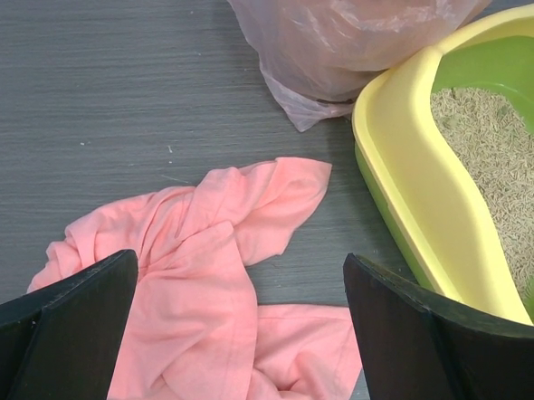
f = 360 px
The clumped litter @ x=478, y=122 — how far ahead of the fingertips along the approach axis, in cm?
around 30.0 centimetres

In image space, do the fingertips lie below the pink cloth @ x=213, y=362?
no

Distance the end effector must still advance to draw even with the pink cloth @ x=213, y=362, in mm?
around 26 millimetres

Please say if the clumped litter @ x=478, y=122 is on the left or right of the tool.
right

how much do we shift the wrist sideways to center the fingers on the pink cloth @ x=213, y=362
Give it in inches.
left by 1.1 inches

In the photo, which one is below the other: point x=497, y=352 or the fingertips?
point x=497, y=352

